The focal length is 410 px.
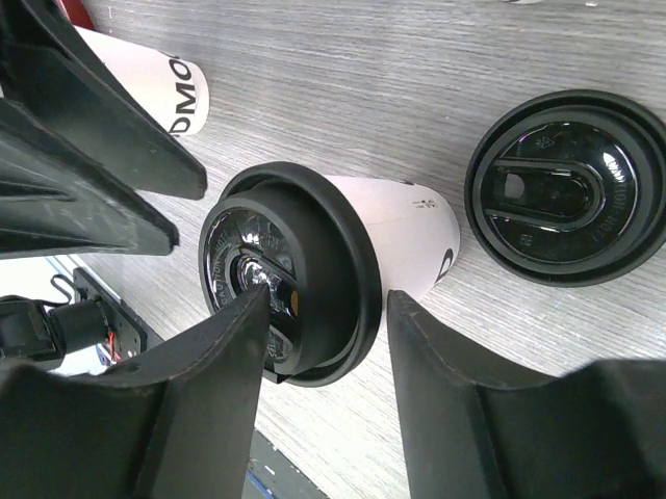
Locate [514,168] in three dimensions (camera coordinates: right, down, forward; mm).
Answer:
(82, -36, 184)

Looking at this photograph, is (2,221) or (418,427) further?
(2,221)

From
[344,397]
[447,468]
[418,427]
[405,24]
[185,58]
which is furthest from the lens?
[185,58]

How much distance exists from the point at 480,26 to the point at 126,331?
514mm

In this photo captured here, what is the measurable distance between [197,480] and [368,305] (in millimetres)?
71

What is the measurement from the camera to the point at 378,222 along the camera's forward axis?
0.492ft

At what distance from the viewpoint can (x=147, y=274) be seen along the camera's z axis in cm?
47.1

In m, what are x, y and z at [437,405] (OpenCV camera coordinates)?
(0.020, 0.030, 0.078)

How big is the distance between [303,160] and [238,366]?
208 millimetres

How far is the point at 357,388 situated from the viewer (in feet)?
0.974

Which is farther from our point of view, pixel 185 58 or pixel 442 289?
pixel 185 58

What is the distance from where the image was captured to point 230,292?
0.163 metres

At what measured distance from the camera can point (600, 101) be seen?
0.545 ft

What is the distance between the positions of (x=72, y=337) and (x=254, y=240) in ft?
1.579

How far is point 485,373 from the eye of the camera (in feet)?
0.237

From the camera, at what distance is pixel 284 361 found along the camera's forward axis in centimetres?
14.1

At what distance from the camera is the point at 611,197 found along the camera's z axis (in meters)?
0.163
